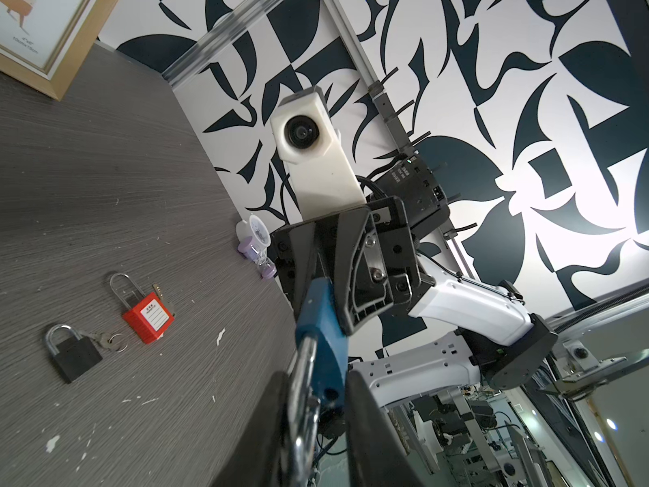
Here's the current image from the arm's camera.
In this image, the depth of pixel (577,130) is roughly 24.6 inches.
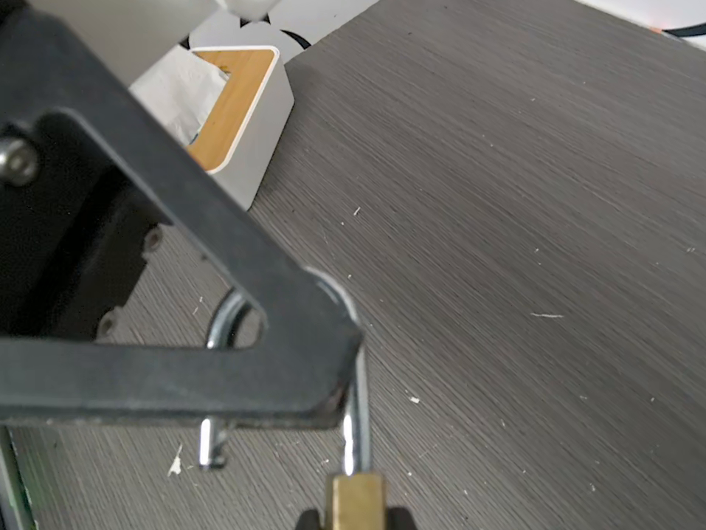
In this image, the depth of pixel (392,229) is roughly 17.5 inches.
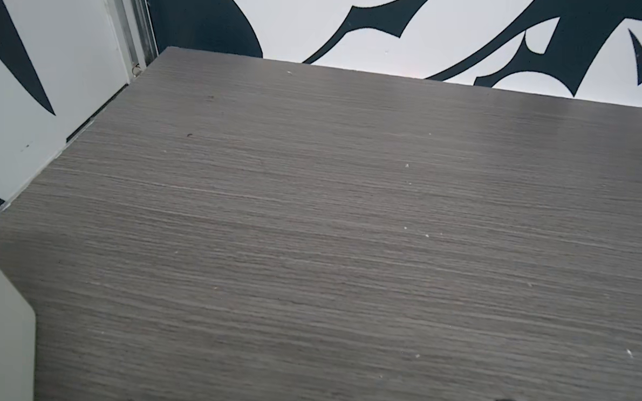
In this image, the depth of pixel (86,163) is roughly 10.8 inches.
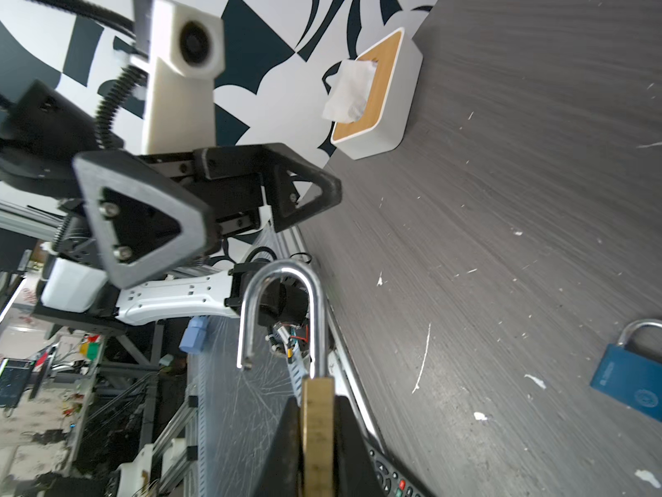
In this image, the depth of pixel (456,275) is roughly 13.2 inches.
